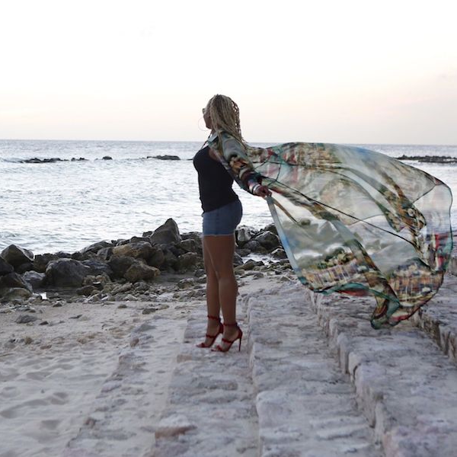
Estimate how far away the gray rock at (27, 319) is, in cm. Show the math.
Edge pixels: (16, 319), (38, 318)
True size ≈ 31.6 cm
Apparent size = √((38 − 16)² + (319 − 318)²) = 22 px
Focal length ≈ 600 px
Distance = focal length × true size / apparent size = 600 × 31.6 / 22 = 861.8 cm
